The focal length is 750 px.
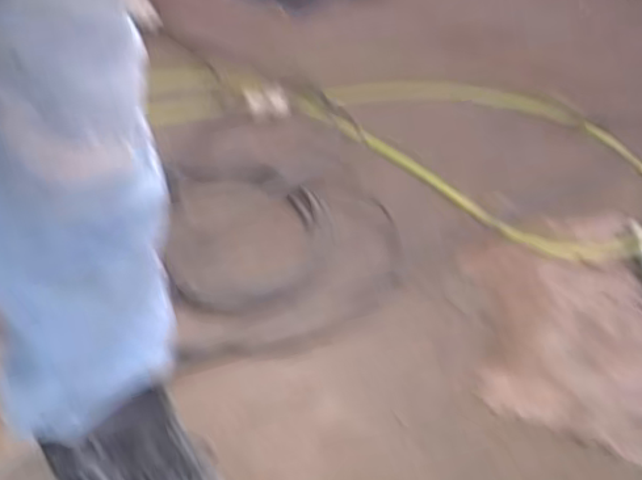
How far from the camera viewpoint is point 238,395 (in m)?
0.759

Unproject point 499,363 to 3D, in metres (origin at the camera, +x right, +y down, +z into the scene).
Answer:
(0.193, 0.134, 0.792)

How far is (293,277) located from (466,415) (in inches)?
10.25

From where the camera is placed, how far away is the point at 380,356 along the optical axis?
80.0 cm

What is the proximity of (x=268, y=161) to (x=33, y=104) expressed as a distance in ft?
2.119

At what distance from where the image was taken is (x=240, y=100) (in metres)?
1.092

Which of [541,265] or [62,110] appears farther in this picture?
[541,265]

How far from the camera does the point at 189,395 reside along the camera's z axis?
75.1cm

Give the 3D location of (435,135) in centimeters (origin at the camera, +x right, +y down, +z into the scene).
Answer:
(16.9, -15.3, 109.6)

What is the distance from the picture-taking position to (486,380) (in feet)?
2.555

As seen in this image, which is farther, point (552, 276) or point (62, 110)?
point (552, 276)

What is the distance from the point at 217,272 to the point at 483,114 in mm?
497

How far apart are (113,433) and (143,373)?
4.9 cm

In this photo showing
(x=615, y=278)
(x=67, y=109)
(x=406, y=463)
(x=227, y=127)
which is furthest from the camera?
(x=227, y=127)

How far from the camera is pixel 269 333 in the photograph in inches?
32.24

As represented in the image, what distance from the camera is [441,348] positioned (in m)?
0.811

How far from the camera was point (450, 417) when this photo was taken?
749 mm

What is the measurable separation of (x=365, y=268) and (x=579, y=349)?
0.261 m

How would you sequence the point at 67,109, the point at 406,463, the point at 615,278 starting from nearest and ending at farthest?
the point at 67,109, the point at 406,463, the point at 615,278

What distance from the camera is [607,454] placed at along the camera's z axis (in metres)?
0.714

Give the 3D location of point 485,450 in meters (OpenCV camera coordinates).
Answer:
(0.161, 0.207, 0.722)

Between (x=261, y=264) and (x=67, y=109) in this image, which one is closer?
(x=67, y=109)

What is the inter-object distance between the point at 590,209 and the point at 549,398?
1.039 ft
